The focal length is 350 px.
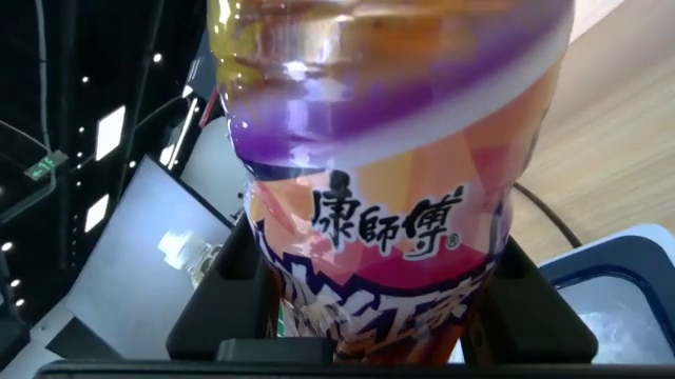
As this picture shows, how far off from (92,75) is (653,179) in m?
3.594

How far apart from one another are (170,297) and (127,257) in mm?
119

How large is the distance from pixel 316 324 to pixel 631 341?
105 millimetres

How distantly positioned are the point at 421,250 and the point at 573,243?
0.219 m

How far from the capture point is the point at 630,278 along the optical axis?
0.123 meters

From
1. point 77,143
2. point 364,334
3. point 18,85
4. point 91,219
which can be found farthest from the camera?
point 91,219

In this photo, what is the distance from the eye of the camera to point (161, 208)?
63.7 cm

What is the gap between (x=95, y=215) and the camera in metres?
3.860

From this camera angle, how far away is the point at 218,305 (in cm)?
7.3

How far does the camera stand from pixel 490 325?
75 mm

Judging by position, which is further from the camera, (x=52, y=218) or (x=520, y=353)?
(x=52, y=218)

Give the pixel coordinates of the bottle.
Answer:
[390, 158]

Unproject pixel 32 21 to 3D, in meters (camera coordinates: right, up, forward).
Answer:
(-1.998, 1.102, 2.263)

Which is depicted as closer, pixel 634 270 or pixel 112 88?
pixel 634 270

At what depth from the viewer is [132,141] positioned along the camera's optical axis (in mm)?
3753

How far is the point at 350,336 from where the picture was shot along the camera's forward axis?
0.077 metres

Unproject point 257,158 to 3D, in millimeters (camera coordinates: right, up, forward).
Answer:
(-15, 6, 65)

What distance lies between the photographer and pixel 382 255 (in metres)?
0.064
